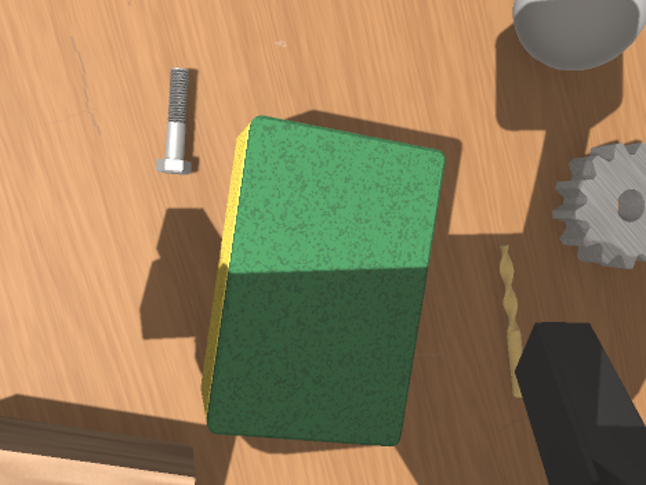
Give the lateral move that would center the gripper on the drill bit. Answer in millimetres. Number only. Positive means right.
=> 88
Give the lateral move that would center the gripper on the sponge @ [319, 285]. Answer in millimetres. Number only. Count right as positive.
=> 16
Give the lateral move that would center the gripper on the bolt. Answer in millimetres. Number only. Count right as positive.
=> -28
Give the lateral move that would center the gripper on the ball. Answer in millimetres. Number only. Count right as positive.
=> 96
Give the lateral move that would center the gripper on the gear. Answer in millimetres. Number only. Use signs: + is right.
=> 135
Give the lateral move that would center the gripper on pixel [2, 65]. Answer in millimetres. Number only. Use signs: + is right.
=> -80
